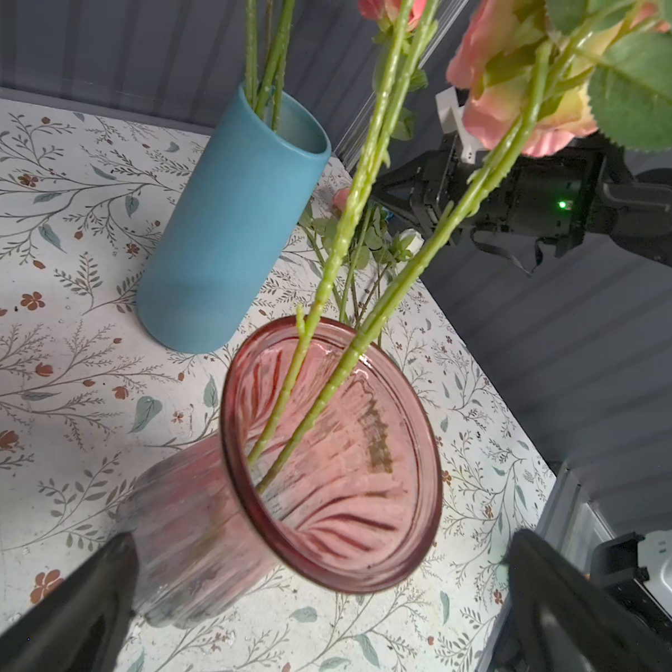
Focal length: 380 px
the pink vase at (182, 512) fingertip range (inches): 4.8
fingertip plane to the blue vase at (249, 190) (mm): 197
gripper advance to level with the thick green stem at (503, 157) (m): 0.091
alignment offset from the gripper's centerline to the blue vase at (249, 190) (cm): left by 4.7, up by 5.6
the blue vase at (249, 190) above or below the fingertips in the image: above
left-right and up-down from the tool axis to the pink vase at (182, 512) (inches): left by 2.8, down by 2.8
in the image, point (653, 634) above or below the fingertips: below
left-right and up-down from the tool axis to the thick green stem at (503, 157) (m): right by 0.067, up by 0.080
